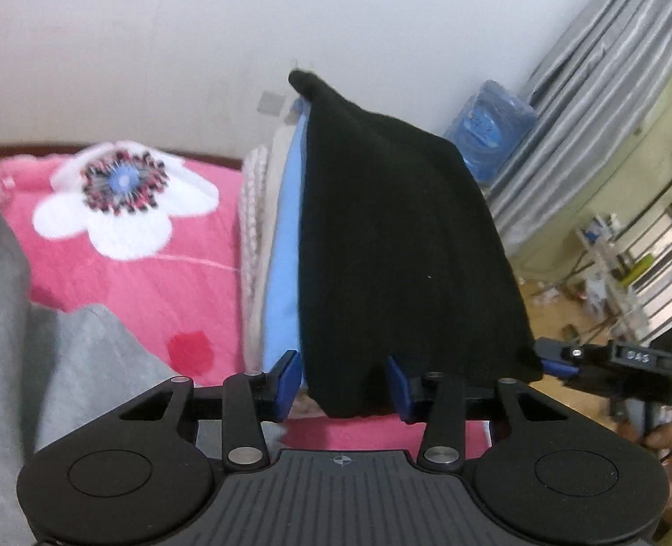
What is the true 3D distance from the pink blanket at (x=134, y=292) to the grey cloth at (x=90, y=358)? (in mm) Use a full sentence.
Taking depth into account, the pink blanket at (x=134, y=292) and the grey cloth at (x=90, y=358) are 84 millimeters apart.
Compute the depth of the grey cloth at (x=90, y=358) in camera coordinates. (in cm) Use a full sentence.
Looking through the camera, the grey cloth at (x=90, y=358) is about 20 centimeters away.
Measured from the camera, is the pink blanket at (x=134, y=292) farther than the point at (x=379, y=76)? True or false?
false
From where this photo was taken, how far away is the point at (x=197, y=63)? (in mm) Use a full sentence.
The estimated depth of the point at (x=197, y=63) from the camera is 856 millimeters.
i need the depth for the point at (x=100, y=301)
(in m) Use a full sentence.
The depth of the point at (x=100, y=301) is 0.24 meters.
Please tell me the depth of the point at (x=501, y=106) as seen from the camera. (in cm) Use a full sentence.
The point at (x=501, y=106) appears at a camera distance of 101 centimeters.
